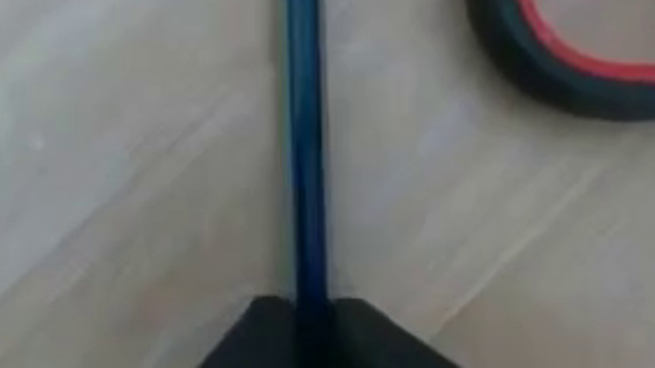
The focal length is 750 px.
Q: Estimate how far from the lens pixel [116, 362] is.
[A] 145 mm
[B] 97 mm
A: B
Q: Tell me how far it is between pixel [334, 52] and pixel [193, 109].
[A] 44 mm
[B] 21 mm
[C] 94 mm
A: B
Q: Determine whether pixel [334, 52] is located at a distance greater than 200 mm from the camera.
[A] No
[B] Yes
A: A
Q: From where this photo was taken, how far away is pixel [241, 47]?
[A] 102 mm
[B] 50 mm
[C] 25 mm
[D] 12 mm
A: A
